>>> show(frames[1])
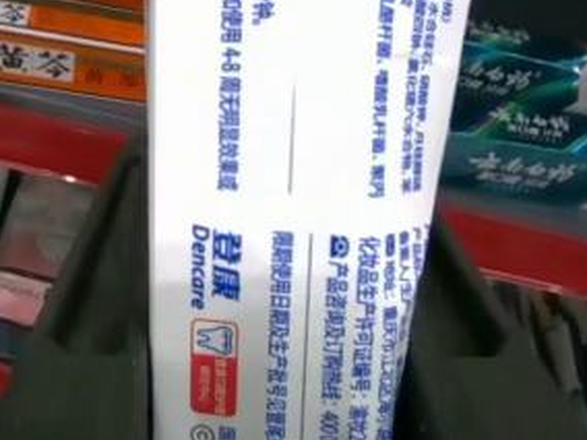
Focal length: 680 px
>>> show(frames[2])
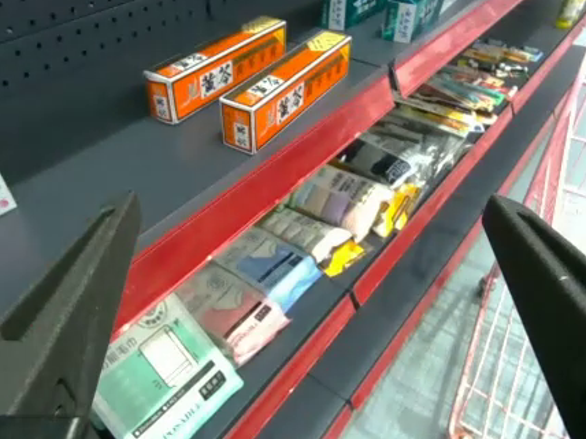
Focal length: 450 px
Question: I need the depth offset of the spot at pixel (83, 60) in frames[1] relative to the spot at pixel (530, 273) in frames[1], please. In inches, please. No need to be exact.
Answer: -4

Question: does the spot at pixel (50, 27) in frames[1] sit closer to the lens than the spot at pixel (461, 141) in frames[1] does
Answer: Yes

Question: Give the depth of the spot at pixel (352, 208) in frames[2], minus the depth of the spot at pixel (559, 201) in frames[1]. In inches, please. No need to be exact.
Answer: 16

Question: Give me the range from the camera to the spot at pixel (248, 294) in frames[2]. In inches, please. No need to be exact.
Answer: 30

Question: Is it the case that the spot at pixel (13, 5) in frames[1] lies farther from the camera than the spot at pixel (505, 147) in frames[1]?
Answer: No

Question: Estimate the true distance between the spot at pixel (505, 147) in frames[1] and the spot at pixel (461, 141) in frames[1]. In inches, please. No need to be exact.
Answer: 1

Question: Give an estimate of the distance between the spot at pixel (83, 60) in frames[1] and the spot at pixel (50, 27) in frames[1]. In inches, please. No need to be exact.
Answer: 1

